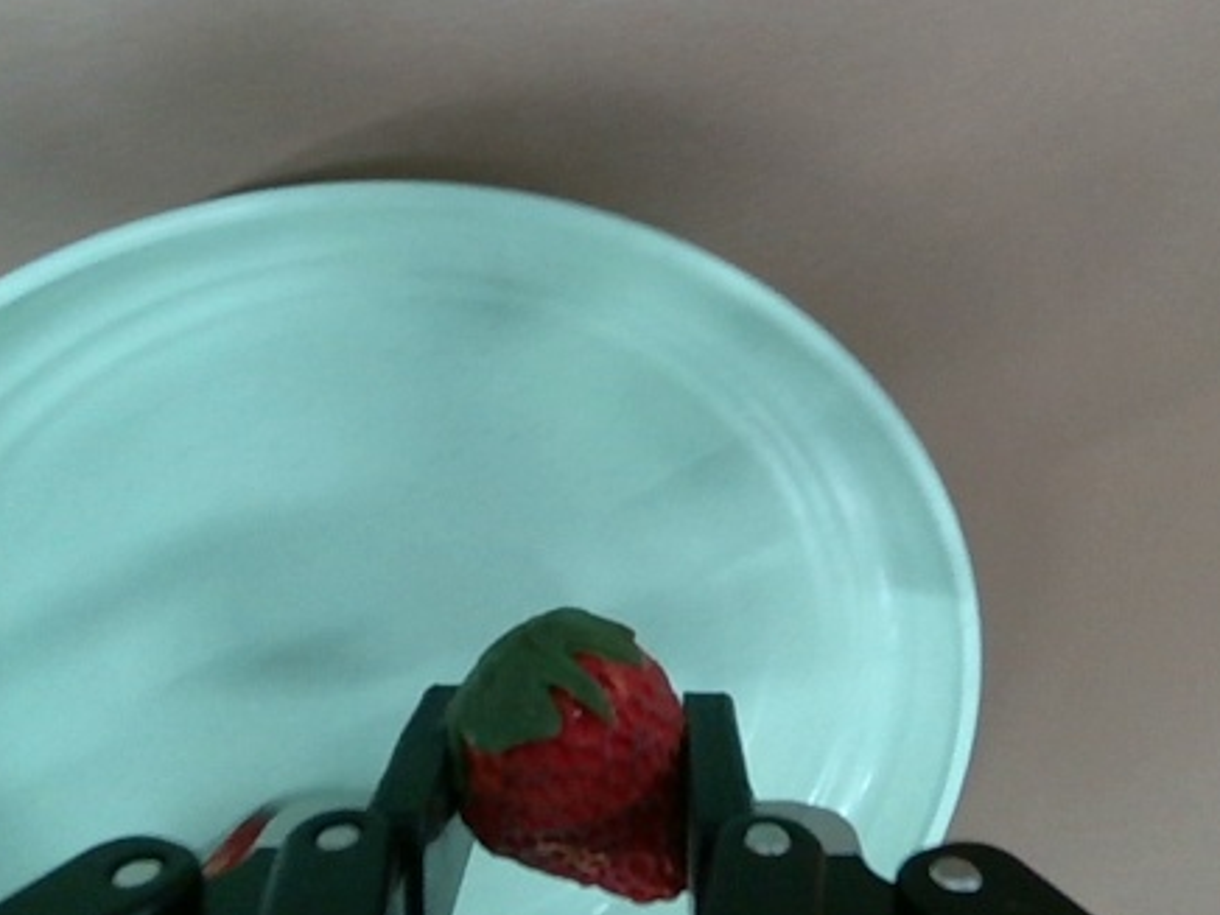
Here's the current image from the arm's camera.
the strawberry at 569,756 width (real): 2.9cm
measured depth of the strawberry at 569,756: 13.0cm
